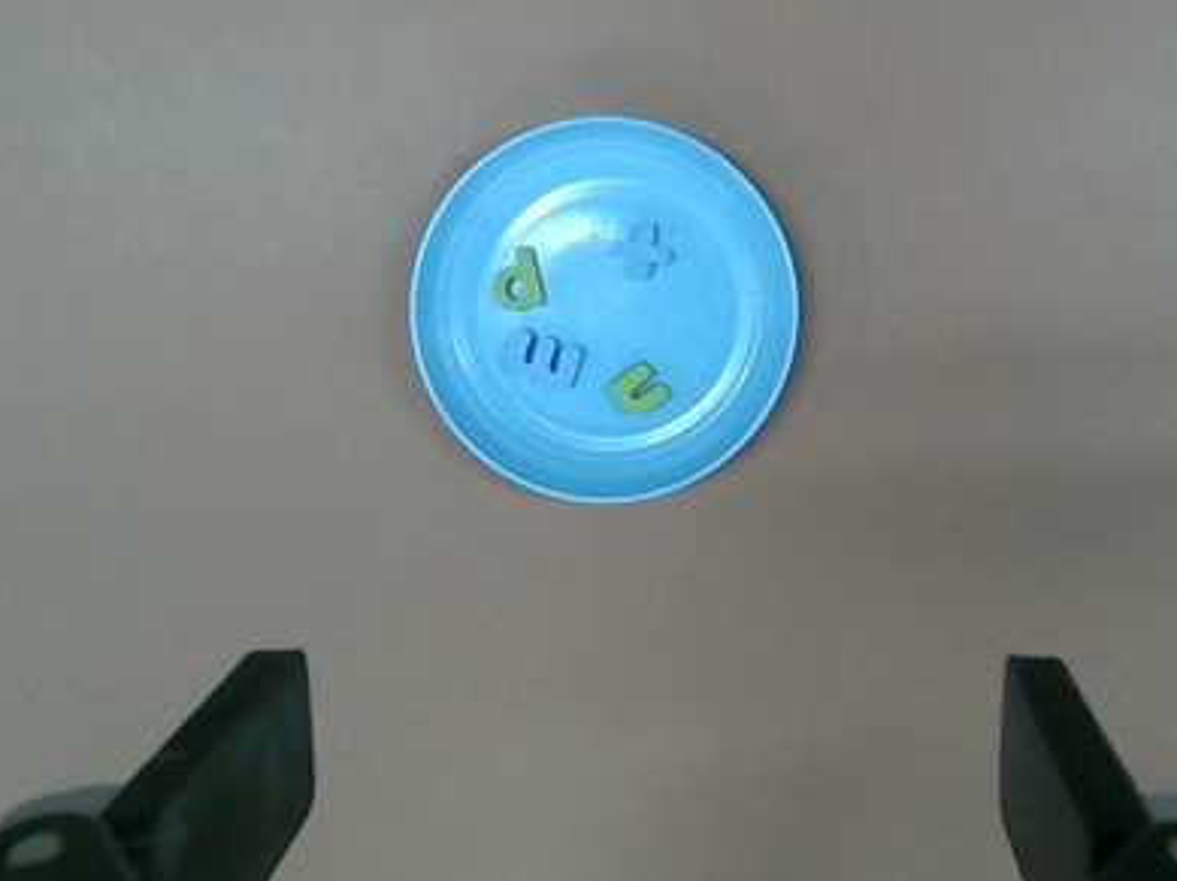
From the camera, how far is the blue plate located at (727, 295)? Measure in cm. 62.6
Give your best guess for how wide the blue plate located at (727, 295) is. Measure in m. 0.201
